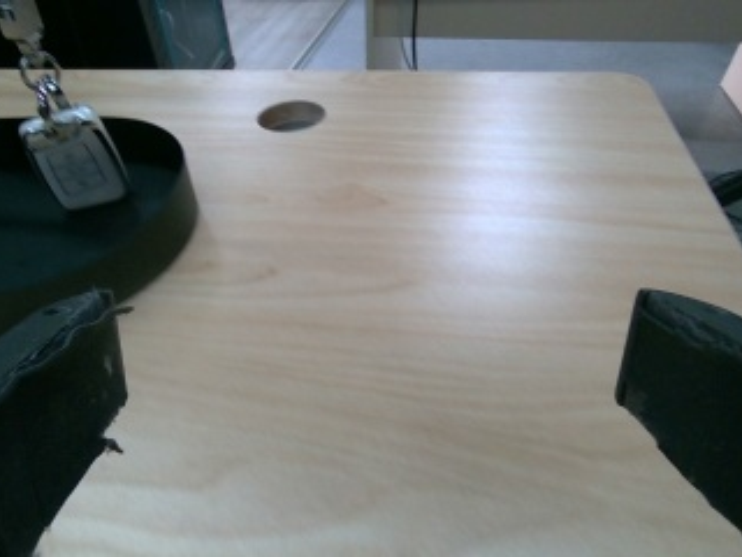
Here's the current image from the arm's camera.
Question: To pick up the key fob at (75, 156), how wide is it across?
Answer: approx. 1.6 inches

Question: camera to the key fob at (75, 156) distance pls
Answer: approx. 10.4 inches

